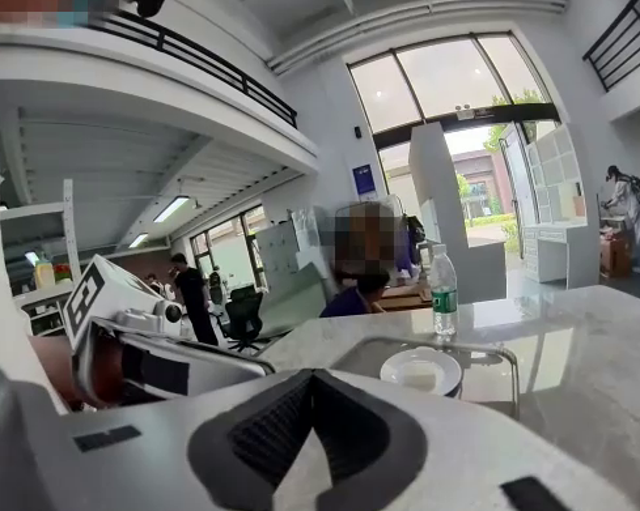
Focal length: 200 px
The spot at pixel (440,386) and the spot at pixel (210,154): distance in feet? Leave out the unit.
10.7
Depth of the spot at pixel (440,386) from the viewer in feet? Leave out the unit.
0.9
Which sits closer to the camera, the plate at (422,369) or the spot at pixel (156,166), in this frame?
plate at (422,369)
Estimate how far from the lens the spot at pixel (386,132) is. (in feet) Leave out the unit.
10.2
Please tell me the depth of the spot at pixel (227,199) as seen from the camera. (in feet) Leave out the unit.
14.4
What depth does the camera see the spot at pixel (429,158) at in feet? Leave out the unit.
5.1
